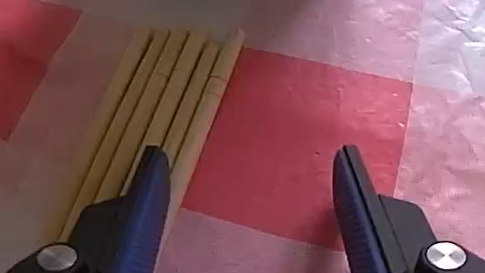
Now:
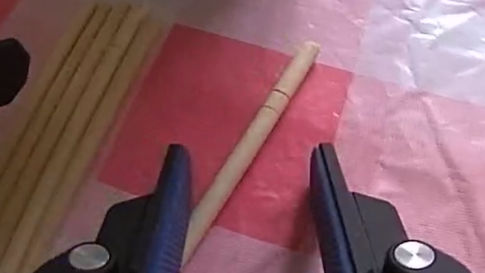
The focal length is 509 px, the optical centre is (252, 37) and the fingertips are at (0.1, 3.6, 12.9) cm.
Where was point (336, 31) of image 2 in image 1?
[392, 44]
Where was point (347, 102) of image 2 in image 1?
[410, 112]
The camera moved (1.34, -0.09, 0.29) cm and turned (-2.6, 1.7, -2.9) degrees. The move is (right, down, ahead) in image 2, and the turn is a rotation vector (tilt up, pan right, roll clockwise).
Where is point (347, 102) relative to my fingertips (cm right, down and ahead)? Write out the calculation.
Match in image 1: (410, 112)
Lens distortion: too large to triangulate
Depth ~ 13.6 cm
Right of the camera = (x - centre x) * depth / focal length = (347 - 252) * 13.6 / 509 = 2.5 cm
Down from the camera = (y - centre y) * depth / focal length = (102 - 37) * 13.6 / 509 = 1.7 cm
Offset = (right, down, depth) - fingertips = (2.5, 1.7, 13.6) - (0.1, 3.6, 12.9) = (2.4, -1.9, 0.7) cm
If I closed now, would that point be between the fingertips? maybe
